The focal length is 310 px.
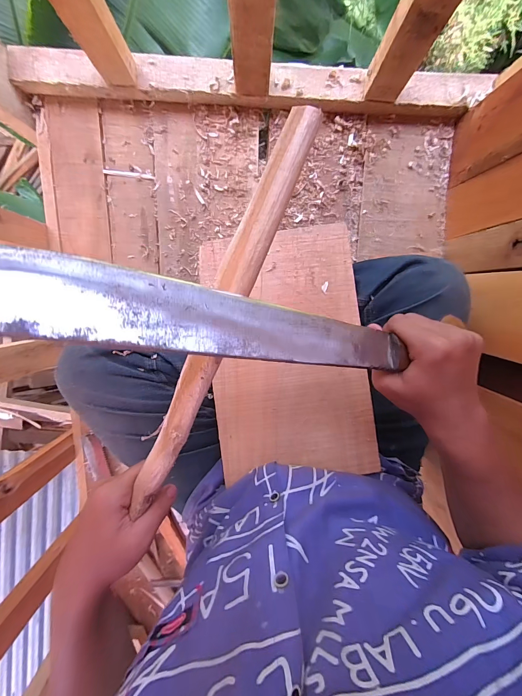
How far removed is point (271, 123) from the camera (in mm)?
524

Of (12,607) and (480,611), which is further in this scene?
(12,607)

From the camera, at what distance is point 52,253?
150 mm

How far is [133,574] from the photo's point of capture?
2.298 ft

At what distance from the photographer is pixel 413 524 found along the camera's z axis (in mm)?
365

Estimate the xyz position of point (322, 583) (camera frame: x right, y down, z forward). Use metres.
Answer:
(0.048, 0.182, 0.237)

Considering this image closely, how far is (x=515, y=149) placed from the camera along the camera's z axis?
40.2 centimetres

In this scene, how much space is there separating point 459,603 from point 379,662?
0.07 meters

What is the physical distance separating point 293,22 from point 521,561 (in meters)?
1.83

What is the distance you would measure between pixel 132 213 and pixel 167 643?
22.90 inches

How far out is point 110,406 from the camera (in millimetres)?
368

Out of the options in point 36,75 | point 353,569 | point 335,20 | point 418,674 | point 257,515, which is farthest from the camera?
point 335,20

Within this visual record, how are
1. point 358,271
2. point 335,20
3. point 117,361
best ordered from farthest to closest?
point 335,20
point 358,271
point 117,361

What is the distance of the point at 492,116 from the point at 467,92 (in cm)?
8.4

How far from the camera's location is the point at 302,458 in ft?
1.32

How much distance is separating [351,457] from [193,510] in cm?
24.1

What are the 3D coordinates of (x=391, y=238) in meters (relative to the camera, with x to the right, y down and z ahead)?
(0.236, -0.198, 0.558)

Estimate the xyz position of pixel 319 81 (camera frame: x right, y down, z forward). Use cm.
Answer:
(9.2, -41.7, 48.1)

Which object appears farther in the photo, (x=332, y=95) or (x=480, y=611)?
(x=332, y=95)

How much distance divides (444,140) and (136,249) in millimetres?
571

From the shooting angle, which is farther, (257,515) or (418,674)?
(257,515)

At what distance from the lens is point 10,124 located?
49.7cm

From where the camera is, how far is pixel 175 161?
529mm
